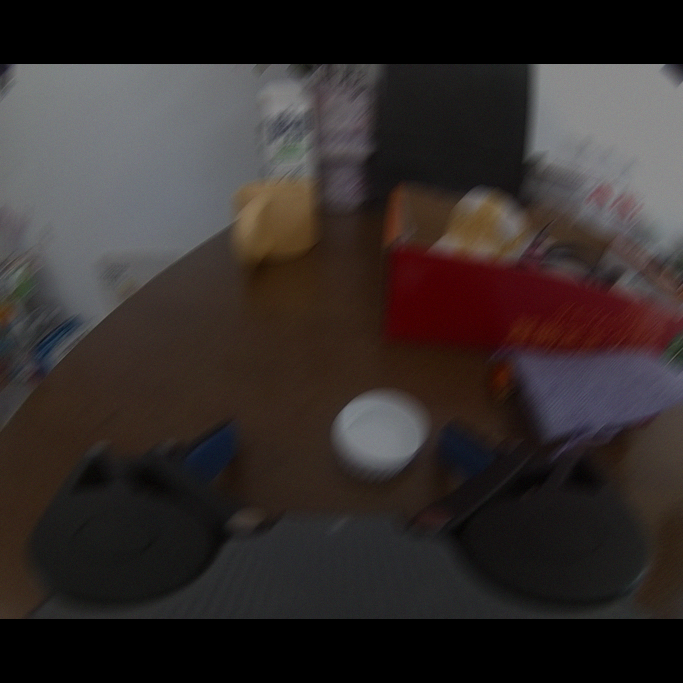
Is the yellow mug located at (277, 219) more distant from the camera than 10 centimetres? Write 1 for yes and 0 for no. 1
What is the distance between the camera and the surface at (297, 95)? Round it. The surface at (297, 95) sits about 39 centimetres away.
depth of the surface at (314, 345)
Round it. I'd say 22 centimetres.
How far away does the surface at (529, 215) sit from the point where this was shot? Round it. Roughly 33 centimetres.
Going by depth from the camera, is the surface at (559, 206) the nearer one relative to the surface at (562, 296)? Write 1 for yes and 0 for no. 0
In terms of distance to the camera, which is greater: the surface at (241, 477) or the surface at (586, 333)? The surface at (586, 333).
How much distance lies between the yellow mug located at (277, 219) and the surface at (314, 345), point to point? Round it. About 17 centimetres apart.
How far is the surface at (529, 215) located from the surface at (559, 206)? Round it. Looks like 18 centimetres.
